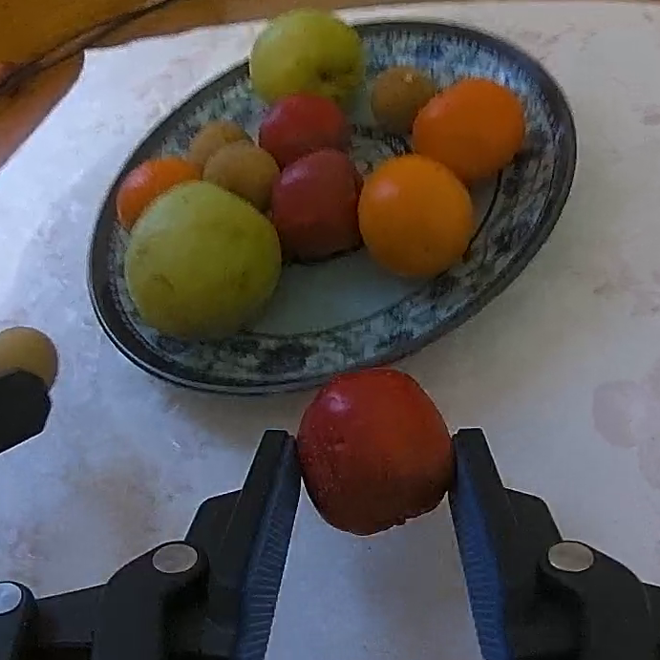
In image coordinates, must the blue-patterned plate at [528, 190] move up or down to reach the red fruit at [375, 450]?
Down
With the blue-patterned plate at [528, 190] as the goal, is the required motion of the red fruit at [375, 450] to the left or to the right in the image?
Right
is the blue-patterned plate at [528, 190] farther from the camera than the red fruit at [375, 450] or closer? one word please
Farther
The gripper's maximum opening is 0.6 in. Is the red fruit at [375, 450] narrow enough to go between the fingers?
No
